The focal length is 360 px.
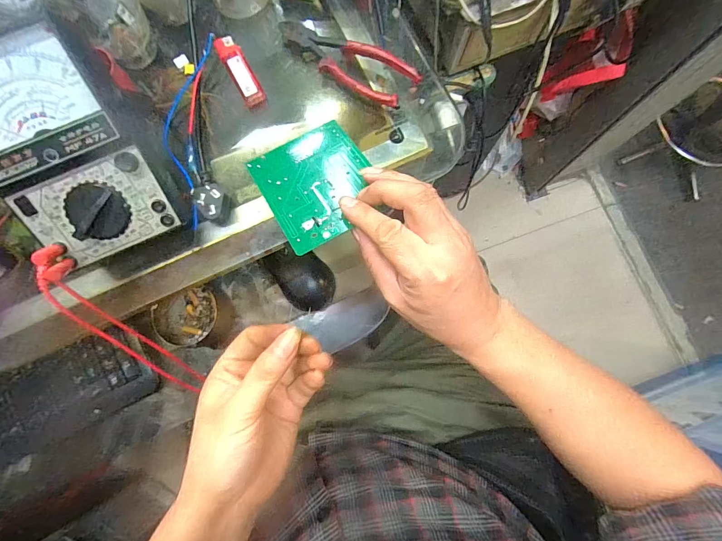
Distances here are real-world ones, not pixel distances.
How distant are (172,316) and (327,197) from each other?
27.8cm

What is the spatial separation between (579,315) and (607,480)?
41.75 inches

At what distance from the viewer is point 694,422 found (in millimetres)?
761

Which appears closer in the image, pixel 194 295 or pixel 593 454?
pixel 593 454

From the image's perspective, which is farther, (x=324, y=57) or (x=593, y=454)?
(x=324, y=57)

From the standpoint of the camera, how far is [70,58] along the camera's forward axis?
25.2 cm

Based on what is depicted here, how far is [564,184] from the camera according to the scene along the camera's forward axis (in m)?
1.257

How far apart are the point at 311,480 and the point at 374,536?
0.086m

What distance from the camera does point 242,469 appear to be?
248mm

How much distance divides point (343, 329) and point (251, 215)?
0.623 ft

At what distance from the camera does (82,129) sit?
266 mm

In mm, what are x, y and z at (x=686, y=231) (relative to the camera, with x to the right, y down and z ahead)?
(1281, -152, 1403)

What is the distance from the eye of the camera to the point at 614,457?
0.289 m

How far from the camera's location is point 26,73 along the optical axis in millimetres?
255

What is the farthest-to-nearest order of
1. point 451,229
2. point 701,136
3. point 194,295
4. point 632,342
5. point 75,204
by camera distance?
point 701,136
point 632,342
point 194,295
point 75,204
point 451,229

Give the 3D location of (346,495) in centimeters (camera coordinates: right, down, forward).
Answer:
(-1.4, 21.2, 33.5)

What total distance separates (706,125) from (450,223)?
176.3 cm

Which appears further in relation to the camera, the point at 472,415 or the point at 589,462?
the point at 472,415

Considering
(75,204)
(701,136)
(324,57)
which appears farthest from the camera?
(701,136)

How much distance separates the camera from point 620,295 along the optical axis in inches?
47.58

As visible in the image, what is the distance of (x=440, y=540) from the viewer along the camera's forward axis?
0.291 m

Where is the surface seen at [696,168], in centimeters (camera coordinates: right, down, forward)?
(131.8, -40.2, 140.3)

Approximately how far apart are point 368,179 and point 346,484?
0.947 feet
